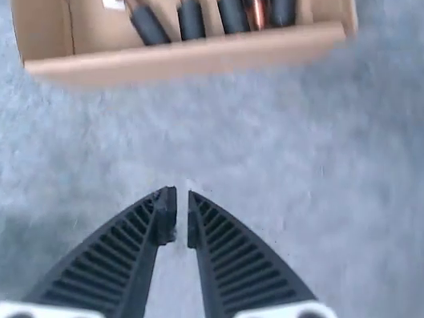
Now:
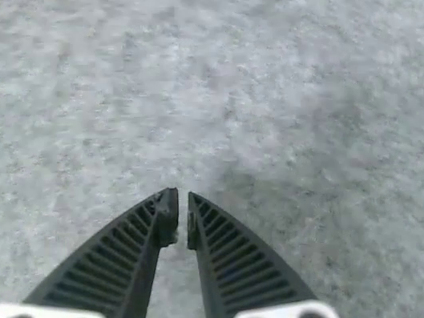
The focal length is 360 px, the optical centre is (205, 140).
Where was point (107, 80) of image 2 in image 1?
[304, 181]
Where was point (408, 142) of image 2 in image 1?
out of view
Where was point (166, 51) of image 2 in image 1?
[354, 166]
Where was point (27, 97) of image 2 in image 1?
[245, 182]
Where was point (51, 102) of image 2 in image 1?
[262, 191]
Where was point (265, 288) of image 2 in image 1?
on the gripper
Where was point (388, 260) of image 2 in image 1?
out of view
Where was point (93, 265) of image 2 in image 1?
on the gripper
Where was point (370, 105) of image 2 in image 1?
out of view
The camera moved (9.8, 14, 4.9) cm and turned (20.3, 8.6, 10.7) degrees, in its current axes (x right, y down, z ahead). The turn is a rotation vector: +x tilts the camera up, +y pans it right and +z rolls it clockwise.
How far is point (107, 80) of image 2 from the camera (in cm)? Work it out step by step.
In image 1: (304, 181)
Lens distortion: small
Corrected for the turn = (304, 181) rotated by (-20.3, -8.6, -10.7) degrees = (273, 301)
Disparity in y = 301 - 80 = 221 px
Pixels from centre = 301 - 140 = 161 px
Depth = (focal length × move down - pixels from centre × move ahead) / disparity = (360 × 14 - 161 × 4.9) / 221 = (5040 - 788.9) / 221 = 4251.1 / 221 = 19.2 cm
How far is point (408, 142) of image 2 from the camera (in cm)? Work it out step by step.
In image 1: out of view, so can't triangulate
Depth by eye ≈ 17.7 cm
